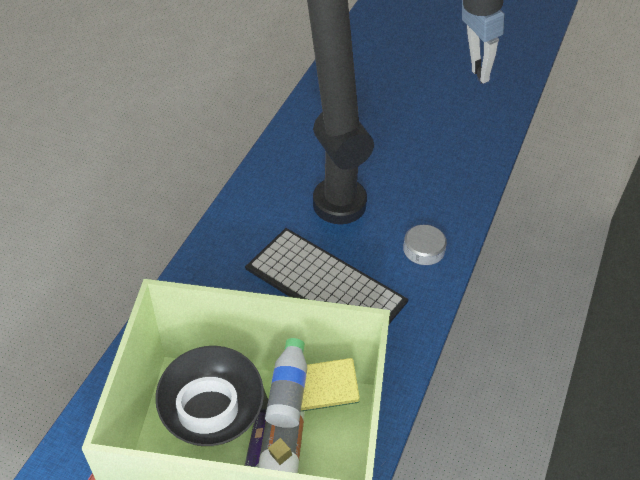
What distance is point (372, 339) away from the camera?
4.314 feet

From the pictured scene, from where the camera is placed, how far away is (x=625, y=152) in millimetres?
3018

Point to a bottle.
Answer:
[287, 386]

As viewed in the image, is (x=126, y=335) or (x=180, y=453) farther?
(x=180, y=453)

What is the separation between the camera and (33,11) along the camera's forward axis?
354.2 centimetres

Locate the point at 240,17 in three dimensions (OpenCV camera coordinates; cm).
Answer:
(-35.3, -98.8, 354.4)

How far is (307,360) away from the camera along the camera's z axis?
1392 millimetres

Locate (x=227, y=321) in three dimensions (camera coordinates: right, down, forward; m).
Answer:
(-0.155, 0.136, 1.336)

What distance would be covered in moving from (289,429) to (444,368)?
1239mm

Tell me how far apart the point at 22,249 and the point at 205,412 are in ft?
5.42

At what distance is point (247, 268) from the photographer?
5.186ft

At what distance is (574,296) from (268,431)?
162.1 centimetres

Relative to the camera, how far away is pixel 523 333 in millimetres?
2470

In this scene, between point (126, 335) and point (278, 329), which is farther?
point (278, 329)

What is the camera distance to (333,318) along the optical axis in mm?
1286

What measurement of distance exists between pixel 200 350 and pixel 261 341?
154 millimetres

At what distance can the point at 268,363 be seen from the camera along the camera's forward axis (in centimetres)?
141.8
